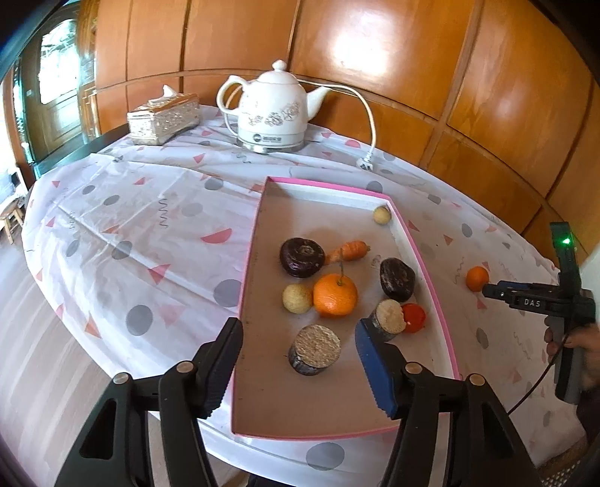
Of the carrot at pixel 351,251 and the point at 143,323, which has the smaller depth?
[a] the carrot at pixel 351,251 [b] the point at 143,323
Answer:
b
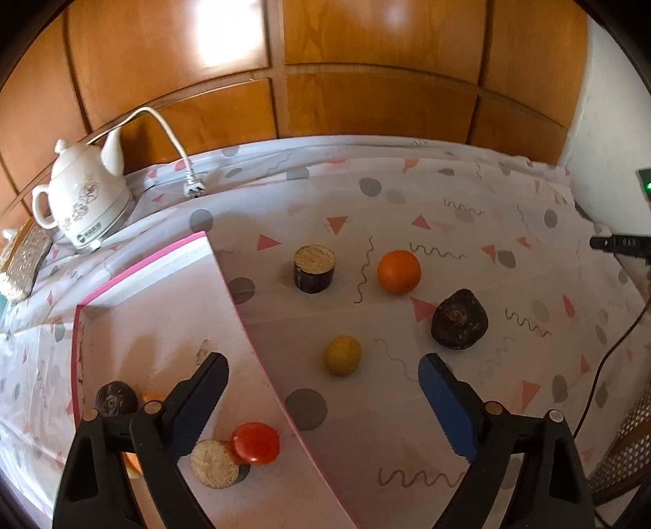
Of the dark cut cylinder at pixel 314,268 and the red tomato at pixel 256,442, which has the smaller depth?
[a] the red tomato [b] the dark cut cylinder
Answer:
a
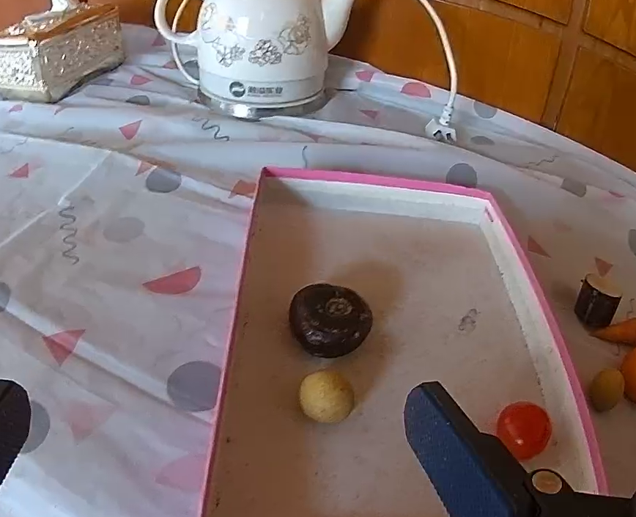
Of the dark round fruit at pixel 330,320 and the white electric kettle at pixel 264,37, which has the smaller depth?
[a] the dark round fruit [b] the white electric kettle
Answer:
a
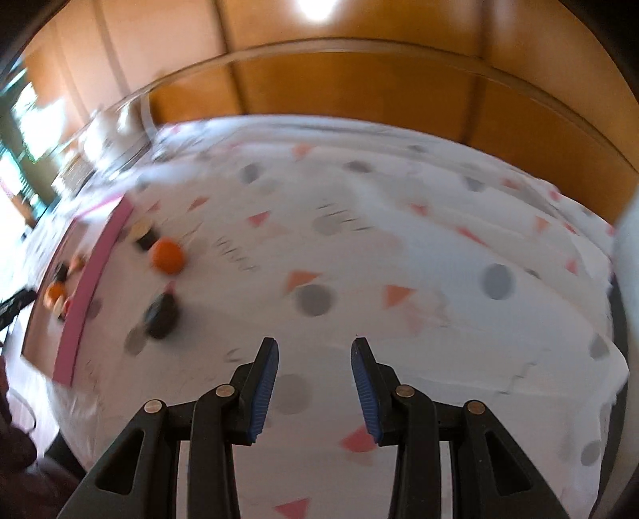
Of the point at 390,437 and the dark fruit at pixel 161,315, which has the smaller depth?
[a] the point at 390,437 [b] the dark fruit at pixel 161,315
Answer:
a
